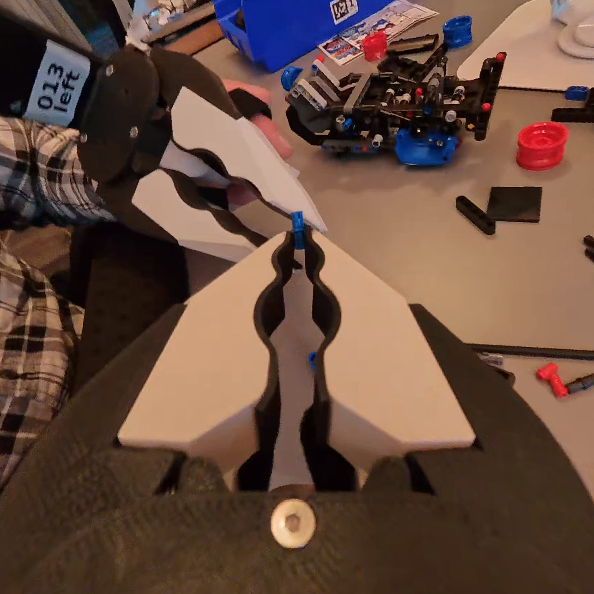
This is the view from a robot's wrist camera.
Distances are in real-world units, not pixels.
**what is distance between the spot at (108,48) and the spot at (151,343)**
545.7 centimeters

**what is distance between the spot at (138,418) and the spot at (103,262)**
34.4 centimeters

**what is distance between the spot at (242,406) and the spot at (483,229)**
23.7 centimeters

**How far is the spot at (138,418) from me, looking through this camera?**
6.9 centimeters

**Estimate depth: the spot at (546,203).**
24.8 centimeters

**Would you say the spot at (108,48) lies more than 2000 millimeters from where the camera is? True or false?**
true

